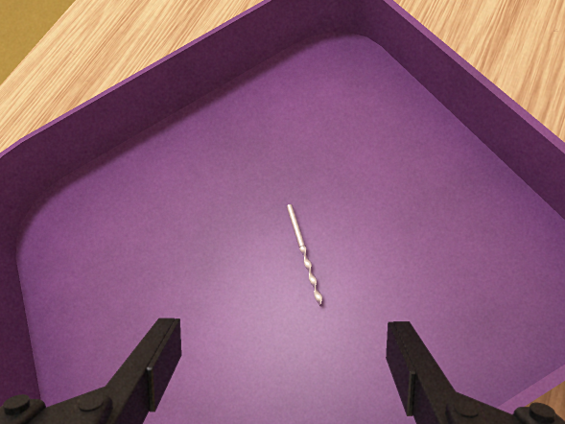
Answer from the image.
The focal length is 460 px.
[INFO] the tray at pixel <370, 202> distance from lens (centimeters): 24.4
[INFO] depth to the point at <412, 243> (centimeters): 22.7
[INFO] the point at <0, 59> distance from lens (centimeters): 178.2
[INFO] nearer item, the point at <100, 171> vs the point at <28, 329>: point at <28, 329>
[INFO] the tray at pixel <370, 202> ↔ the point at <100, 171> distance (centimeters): 18.1
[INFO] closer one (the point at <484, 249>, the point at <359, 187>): point at <484, 249>
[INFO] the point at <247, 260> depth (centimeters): 24.6
